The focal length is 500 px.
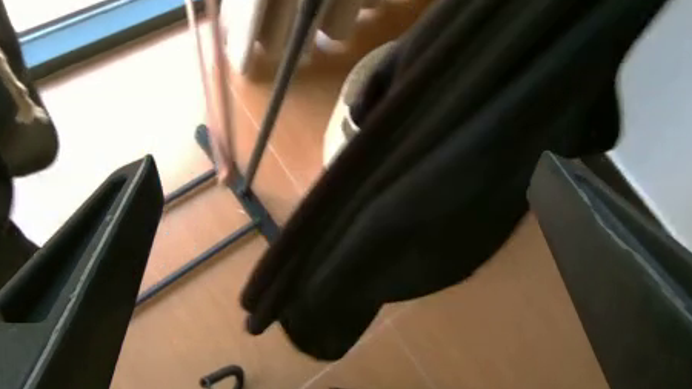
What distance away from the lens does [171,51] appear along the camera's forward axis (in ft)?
4.25

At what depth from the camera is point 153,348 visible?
104.8cm

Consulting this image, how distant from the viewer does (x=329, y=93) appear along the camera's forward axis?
138.6 cm

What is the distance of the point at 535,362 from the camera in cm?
128.3

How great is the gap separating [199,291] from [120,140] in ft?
1.36

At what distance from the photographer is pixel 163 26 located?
4.322ft

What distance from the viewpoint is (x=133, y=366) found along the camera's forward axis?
1.03m

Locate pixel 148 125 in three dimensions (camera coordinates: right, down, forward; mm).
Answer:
(-490, -172, 1207)

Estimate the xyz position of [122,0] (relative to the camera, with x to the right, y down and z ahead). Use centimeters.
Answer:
(-58.4, -50.6, 126.0)

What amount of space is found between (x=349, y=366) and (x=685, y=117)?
3.274ft

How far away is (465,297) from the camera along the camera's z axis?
1.30 metres

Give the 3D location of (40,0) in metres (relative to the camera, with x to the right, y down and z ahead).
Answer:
(-0.761, -0.484, 1.188)

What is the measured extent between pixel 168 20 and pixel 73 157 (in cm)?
45.4

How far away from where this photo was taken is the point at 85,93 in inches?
47.07

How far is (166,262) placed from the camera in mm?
1110

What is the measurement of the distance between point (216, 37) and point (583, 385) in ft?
4.26

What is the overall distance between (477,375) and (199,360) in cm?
66.1

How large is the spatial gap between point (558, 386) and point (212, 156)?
3.383ft
